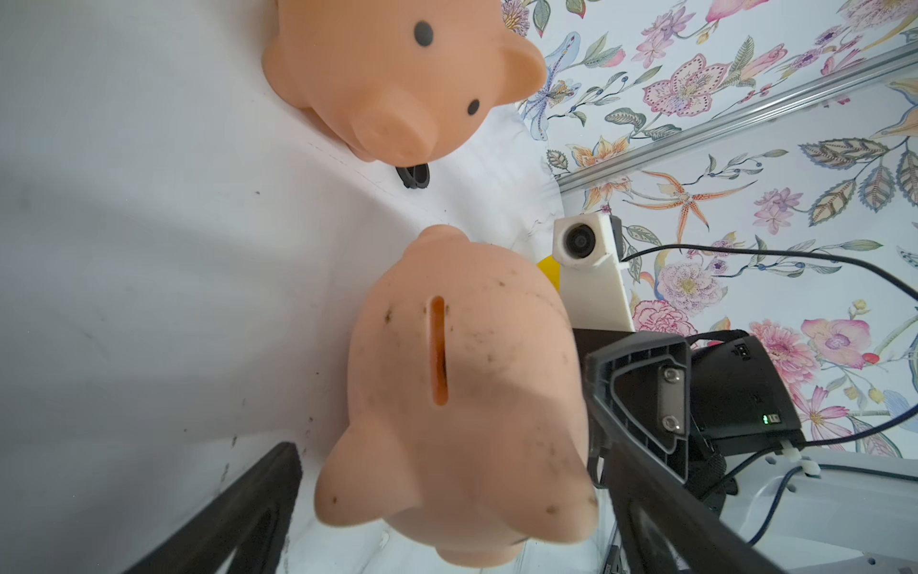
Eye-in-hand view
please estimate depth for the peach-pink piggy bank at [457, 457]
9.5 cm

